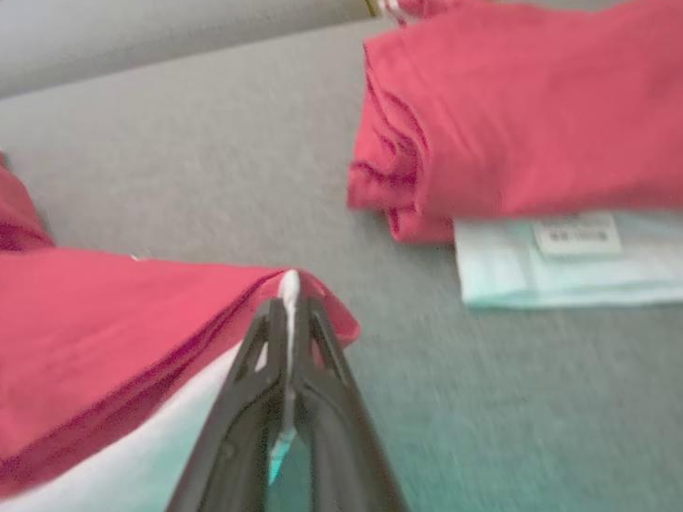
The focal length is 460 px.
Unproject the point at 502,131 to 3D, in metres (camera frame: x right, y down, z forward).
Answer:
(0.054, -0.042, 0.166)

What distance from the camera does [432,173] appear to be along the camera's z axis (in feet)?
0.485

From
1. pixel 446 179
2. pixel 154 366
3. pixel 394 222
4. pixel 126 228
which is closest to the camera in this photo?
pixel 154 366

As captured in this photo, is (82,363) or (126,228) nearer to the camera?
(82,363)

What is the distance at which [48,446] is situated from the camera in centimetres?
9.7

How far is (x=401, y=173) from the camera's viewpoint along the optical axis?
162 millimetres

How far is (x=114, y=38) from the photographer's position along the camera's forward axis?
48.9 cm

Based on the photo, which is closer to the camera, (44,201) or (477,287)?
(477,287)

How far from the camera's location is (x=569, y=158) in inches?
6.24

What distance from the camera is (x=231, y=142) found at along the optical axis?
0.743ft

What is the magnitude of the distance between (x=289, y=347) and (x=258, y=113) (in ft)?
0.610

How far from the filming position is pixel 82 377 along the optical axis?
0.100m

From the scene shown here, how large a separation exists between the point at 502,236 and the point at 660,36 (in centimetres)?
11.7

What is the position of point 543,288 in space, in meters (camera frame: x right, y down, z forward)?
(0.062, 0.010, 0.150)

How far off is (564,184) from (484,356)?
0.059 m

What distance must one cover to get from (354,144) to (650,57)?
0.383 ft

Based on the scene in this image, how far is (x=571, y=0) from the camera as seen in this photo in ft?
1.128

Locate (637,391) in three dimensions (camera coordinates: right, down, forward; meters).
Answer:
(0.081, 0.038, 0.133)

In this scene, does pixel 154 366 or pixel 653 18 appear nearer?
pixel 154 366

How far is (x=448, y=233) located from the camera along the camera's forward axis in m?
0.162

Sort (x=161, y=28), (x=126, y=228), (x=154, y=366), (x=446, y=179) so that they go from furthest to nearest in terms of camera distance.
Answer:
(x=161, y=28)
(x=126, y=228)
(x=446, y=179)
(x=154, y=366)

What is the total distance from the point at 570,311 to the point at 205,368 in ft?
0.368

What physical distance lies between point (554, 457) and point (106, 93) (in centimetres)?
32.2
